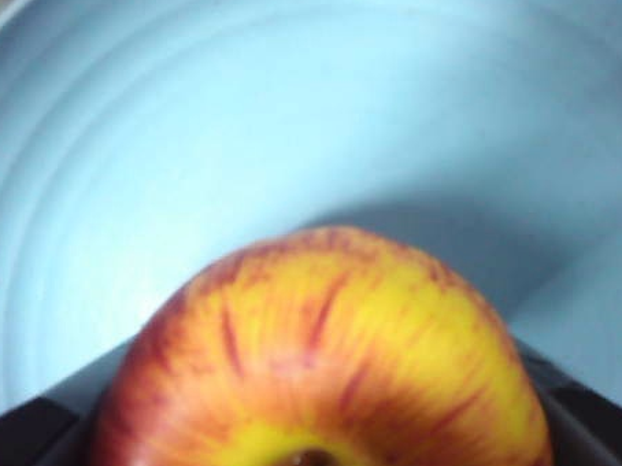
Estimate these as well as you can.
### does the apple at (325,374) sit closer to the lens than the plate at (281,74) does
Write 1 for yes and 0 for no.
1

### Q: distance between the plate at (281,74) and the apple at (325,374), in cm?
7.8 cm

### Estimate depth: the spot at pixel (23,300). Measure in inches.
5.4 in

